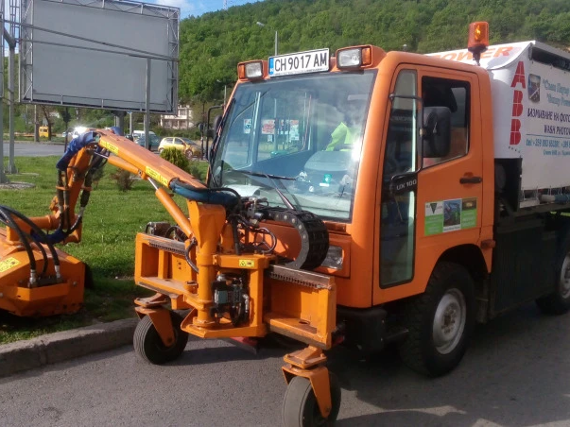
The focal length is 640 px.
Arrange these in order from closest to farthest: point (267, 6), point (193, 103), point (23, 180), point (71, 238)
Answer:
1. point (71, 238)
2. point (23, 180)
3. point (193, 103)
4. point (267, 6)

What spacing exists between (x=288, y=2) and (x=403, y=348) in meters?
79.4

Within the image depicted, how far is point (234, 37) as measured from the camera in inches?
2449

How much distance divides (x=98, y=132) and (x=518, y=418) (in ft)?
11.8

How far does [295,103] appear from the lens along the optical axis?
186 inches

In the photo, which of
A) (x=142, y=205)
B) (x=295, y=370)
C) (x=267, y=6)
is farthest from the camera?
(x=267, y=6)

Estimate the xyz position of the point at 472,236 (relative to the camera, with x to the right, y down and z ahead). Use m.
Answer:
(1.47, 0.18, 5.05)

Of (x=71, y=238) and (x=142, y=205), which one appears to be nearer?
(x=71, y=238)

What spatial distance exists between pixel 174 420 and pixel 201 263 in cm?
112

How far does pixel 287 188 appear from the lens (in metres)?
4.46

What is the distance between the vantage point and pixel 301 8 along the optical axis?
75.8 metres

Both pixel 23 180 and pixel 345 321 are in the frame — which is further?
pixel 23 180

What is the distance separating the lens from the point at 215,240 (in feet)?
12.8

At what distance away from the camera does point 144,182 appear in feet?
56.1

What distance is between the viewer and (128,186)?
49.0 feet

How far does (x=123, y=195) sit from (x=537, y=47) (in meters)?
10.00

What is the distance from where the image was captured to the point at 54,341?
5074mm

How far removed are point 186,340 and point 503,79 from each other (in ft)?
11.2

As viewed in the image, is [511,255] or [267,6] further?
[267,6]

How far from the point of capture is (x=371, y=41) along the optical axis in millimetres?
55598

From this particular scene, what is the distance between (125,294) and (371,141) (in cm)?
346

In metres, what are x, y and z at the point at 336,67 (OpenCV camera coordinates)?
(0.35, -1.01, 4.45)

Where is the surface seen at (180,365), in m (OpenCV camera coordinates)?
(-0.85, 1.23, 5.22)
